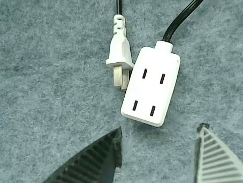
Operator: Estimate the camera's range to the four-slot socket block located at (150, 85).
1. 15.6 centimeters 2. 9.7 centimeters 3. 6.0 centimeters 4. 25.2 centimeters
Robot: 1
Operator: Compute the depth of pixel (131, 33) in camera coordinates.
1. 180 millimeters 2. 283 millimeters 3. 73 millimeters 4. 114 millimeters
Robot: 1
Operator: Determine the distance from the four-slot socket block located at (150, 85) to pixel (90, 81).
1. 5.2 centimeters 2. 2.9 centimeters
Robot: 1
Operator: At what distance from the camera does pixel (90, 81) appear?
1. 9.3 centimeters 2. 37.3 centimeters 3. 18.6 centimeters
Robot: 3
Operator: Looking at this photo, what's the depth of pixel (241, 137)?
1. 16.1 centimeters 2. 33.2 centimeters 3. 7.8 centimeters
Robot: 1
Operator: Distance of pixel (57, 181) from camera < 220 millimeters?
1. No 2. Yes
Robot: 2
